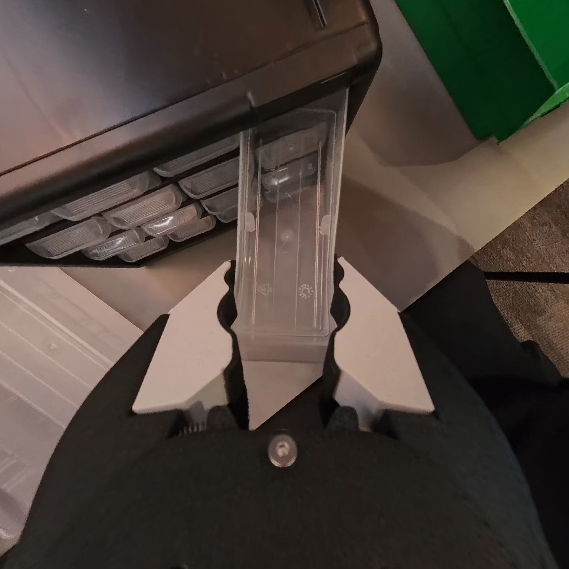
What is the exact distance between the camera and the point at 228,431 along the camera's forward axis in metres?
0.053

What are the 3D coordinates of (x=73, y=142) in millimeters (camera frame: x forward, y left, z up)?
(106, 93, 63)

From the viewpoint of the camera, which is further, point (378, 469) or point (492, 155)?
point (492, 155)

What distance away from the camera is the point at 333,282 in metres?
0.129

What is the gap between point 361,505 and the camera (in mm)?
42

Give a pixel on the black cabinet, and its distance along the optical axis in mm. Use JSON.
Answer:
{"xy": [172, 70], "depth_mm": 104}

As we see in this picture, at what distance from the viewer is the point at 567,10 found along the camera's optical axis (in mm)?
306

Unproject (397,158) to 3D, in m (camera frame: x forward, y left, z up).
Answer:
(0.320, -0.152, 0.168)

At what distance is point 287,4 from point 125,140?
0.305ft

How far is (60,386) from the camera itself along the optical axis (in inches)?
13.15

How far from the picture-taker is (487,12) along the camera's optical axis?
228 mm

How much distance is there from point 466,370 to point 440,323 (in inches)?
2.97

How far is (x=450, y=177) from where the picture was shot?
0.321 metres

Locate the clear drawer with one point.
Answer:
[287, 234]

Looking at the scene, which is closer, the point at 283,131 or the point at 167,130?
the point at 167,130

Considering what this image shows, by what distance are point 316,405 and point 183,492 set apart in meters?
0.331

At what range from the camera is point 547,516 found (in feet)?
0.611

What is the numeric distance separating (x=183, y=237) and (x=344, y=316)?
233mm

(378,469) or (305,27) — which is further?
(305,27)
